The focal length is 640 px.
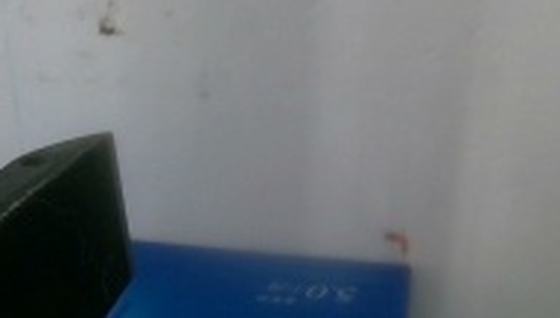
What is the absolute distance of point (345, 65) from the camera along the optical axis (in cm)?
23.0

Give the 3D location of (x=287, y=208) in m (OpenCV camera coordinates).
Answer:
(0.004, 0.019, 0.253)

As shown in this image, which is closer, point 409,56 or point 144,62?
point 409,56

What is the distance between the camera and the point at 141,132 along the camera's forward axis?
0.842 ft

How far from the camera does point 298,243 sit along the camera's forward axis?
10.06 inches

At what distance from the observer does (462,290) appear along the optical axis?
24.6cm

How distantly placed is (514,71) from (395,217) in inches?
2.82

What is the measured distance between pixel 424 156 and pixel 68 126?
14.0cm

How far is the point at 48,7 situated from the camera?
250 mm

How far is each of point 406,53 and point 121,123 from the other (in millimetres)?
114

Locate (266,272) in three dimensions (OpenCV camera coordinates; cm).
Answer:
(-0.4, 4.2, 24.2)

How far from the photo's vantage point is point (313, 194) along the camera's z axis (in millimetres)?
248

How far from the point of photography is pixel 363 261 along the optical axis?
0.825ft

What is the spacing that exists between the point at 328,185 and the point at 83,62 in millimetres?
104

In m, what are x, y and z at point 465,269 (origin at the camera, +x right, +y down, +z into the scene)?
(0.073, 0.044, 0.243)

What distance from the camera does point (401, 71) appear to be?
226mm

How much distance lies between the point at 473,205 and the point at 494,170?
16mm

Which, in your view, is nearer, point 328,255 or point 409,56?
point 409,56

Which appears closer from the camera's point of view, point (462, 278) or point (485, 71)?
point (485, 71)

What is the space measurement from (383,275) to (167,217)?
90mm

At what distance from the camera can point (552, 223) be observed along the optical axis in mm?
230
